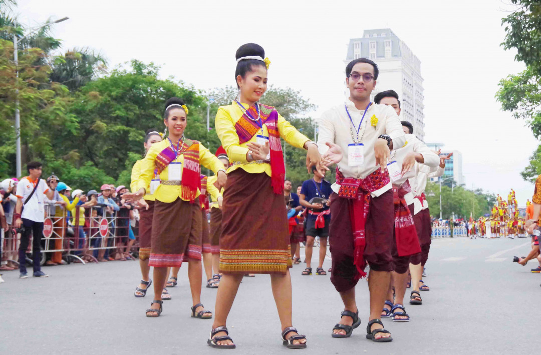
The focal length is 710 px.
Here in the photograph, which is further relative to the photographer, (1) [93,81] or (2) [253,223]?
(1) [93,81]

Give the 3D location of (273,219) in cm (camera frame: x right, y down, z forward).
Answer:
(2, 32, 543)

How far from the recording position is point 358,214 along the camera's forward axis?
18.6 ft

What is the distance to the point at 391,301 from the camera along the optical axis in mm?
7320

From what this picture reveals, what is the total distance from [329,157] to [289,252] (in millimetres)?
921

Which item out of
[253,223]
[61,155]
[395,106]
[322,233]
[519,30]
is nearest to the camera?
[253,223]

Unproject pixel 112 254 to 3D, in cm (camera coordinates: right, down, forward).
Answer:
(-422, 205, 1903)

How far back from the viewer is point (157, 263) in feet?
23.9

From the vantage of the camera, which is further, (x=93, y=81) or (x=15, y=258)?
(x=93, y=81)

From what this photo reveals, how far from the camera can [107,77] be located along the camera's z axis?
41.5 metres

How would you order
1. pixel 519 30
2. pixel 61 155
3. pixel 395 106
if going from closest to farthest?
pixel 395 106 → pixel 519 30 → pixel 61 155

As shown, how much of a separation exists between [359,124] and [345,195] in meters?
0.61

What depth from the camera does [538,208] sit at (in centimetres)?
1119

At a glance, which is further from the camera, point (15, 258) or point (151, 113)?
point (151, 113)

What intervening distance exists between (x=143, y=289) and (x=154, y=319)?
2462 millimetres

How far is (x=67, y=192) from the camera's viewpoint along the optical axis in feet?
58.4

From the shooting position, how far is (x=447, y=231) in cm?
7725

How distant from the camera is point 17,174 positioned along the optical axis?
27469 mm

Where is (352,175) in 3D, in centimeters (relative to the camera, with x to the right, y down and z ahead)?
(66, -1, 573)

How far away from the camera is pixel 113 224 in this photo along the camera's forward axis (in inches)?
733

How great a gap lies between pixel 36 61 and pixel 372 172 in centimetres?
2010

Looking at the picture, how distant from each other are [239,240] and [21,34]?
24.9m

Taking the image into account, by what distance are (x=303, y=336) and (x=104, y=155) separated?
37.5 meters
